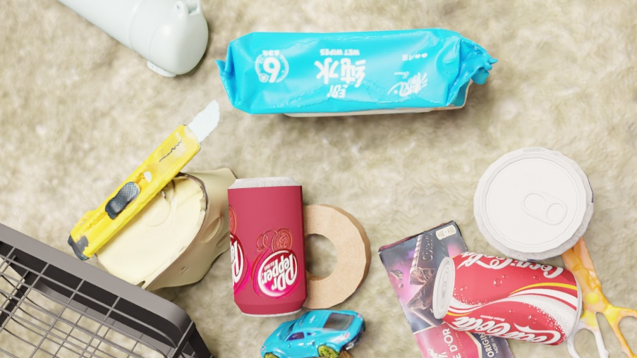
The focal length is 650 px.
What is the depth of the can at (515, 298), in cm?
52.4
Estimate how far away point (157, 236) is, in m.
0.532
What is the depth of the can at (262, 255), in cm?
55.2
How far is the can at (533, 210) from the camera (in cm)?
48.4
